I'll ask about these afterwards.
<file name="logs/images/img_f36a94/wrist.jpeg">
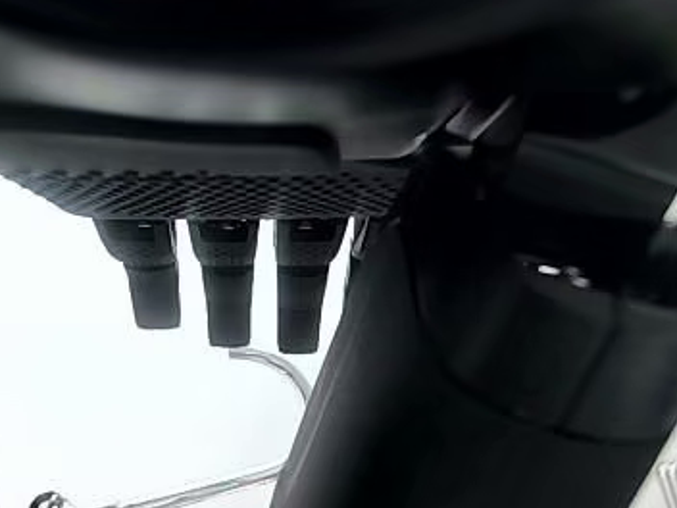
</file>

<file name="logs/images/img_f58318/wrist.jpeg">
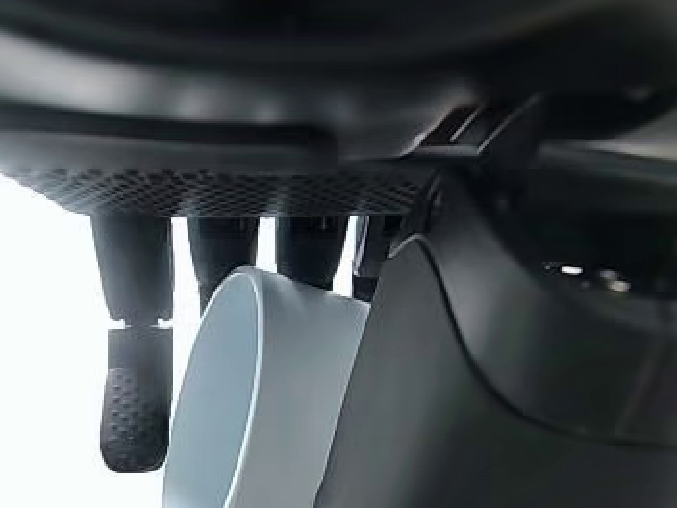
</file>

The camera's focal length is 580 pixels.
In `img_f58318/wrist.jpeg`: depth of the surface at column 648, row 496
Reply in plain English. I'd estimate 5.8 centimetres.
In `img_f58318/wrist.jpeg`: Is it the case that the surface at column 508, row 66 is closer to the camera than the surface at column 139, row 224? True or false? True.
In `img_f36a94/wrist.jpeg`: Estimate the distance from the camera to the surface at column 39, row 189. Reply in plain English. 7.9 centimetres or so.
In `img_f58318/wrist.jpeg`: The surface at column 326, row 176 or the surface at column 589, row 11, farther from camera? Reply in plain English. Probably the surface at column 326, row 176.
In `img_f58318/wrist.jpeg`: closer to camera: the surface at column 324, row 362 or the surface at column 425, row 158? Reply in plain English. That would be the surface at column 425, row 158.
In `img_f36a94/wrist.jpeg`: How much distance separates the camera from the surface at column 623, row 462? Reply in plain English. Close to 6.7 centimetres.
